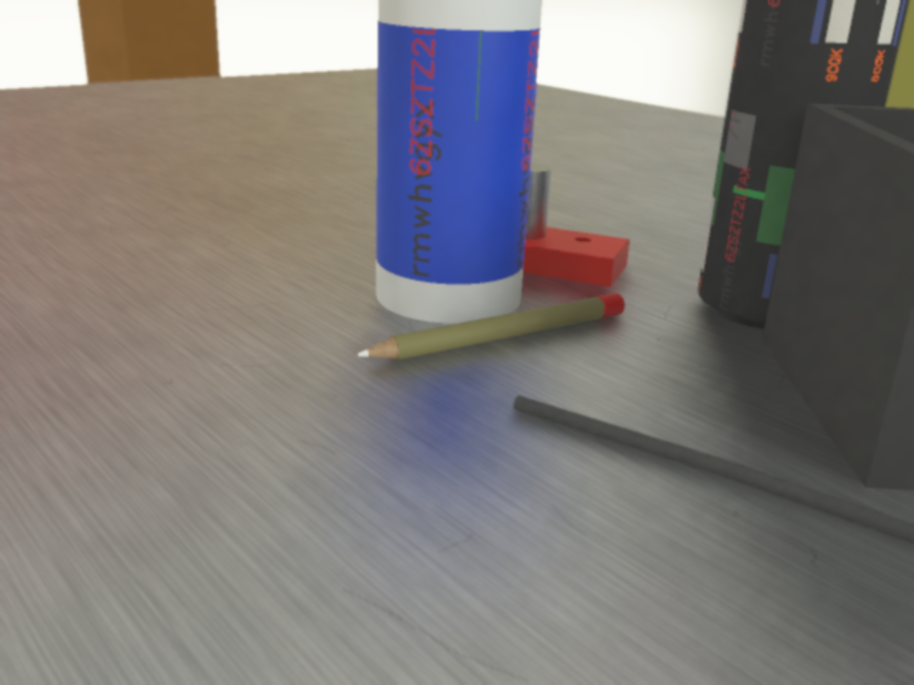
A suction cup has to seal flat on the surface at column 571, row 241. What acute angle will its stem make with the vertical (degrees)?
2
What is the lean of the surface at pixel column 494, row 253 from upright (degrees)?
0
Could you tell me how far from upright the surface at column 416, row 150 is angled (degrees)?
0
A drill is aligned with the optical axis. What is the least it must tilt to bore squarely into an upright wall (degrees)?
24
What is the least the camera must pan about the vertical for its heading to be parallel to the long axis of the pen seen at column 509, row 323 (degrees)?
58
